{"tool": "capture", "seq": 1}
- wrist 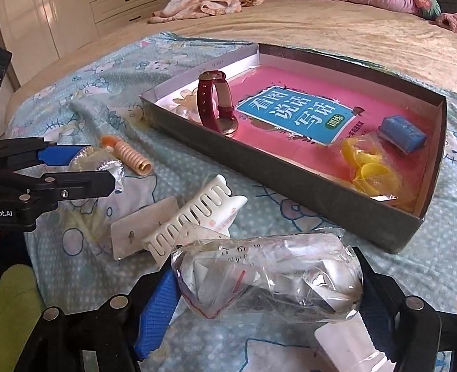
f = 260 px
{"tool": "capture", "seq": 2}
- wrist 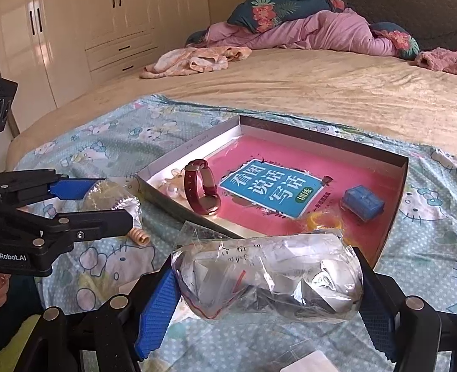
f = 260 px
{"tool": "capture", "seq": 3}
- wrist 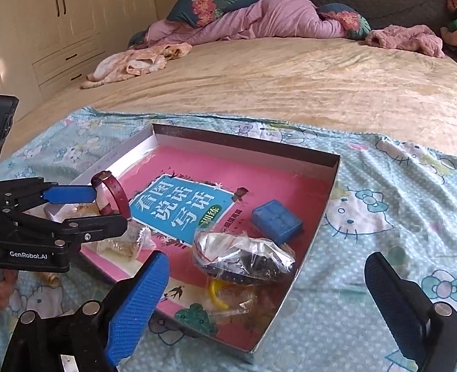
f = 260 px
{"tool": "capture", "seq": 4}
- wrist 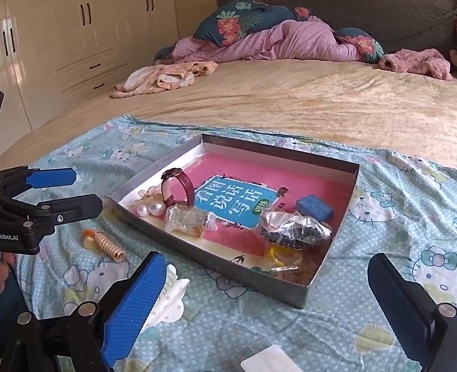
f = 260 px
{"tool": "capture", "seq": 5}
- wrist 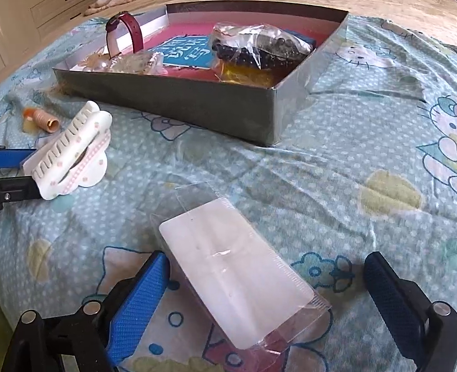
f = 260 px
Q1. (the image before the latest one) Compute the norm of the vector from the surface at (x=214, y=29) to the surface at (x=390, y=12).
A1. Taking depth into account, the surface at (x=214, y=29) and the surface at (x=390, y=12) are 129.7 cm apart.

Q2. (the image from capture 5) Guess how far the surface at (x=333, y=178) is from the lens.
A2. Seen from the camera, the surface at (x=333, y=178) lies at a depth of 13.0 cm.

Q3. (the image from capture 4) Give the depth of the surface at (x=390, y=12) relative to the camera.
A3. Relative to the camera, the surface at (x=390, y=12) sits at a depth of 127.3 cm.

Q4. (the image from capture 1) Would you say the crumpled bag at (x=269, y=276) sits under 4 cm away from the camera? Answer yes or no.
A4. no

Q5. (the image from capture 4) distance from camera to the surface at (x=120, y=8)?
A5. The surface at (x=120, y=8) lies at roughly 196.5 cm from the camera.

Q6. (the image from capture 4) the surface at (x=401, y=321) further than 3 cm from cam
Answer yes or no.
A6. yes

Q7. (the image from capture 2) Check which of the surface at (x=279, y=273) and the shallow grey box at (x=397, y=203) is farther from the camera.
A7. Of the surface at (x=279, y=273) and the shallow grey box at (x=397, y=203), the more remote from the camera is the shallow grey box at (x=397, y=203).

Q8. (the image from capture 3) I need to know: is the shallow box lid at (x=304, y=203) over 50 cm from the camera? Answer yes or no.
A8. no

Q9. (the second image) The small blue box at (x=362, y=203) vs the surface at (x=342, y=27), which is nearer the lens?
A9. In the depth comparison of the small blue box at (x=362, y=203) and the surface at (x=342, y=27), the closer one is the small blue box at (x=362, y=203).

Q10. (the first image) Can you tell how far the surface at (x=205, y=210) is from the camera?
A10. In camera coordinates, the surface at (x=205, y=210) has a depth of 16.5 cm.

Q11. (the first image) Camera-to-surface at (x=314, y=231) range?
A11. The camera sees the surface at (x=314, y=231) at a depth of 17.3 cm.

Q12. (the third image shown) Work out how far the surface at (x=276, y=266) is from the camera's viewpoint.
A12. Looking through the camera, the surface at (x=276, y=266) is about 17.3 cm away.

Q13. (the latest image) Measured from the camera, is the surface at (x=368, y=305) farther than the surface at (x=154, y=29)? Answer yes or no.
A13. no

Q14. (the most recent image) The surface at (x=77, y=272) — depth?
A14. The distance between the lens and the surface at (x=77, y=272) is 12.7 cm.

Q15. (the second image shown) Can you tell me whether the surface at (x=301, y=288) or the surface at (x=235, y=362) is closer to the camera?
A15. Out of the surface at (x=301, y=288) and the surface at (x=235, y=362), closest to the camera is the surface at (x=301, y=288).

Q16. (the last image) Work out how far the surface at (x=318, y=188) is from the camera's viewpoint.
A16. The camera is separated from the surface at (x=318, y=188) by 12.9 cm.

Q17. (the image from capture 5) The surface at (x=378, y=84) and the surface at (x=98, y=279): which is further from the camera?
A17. From the camera's viewpoint, the farther of the surface at (x=378, y=84) and the surface at (x=98, y=279) is the surface at (x=378, y=84).

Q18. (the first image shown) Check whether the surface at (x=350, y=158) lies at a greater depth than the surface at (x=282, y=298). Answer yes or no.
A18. yes

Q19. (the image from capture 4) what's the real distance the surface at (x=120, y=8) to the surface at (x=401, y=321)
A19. From the surface at (x=120, y=8) to the surface at (x=401, y=321) it is 289.2 cm.

